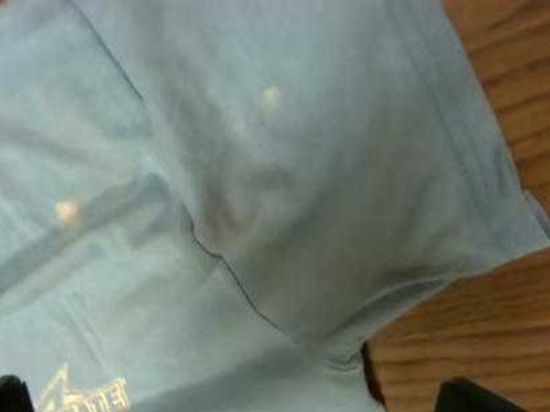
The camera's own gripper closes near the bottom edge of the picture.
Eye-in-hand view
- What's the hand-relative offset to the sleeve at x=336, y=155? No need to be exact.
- The fingertips need to go 0.04 m to the right, 0.03 m up and 0.10 m forward.
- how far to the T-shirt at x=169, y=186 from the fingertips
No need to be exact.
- 0.12 m in a straight line.
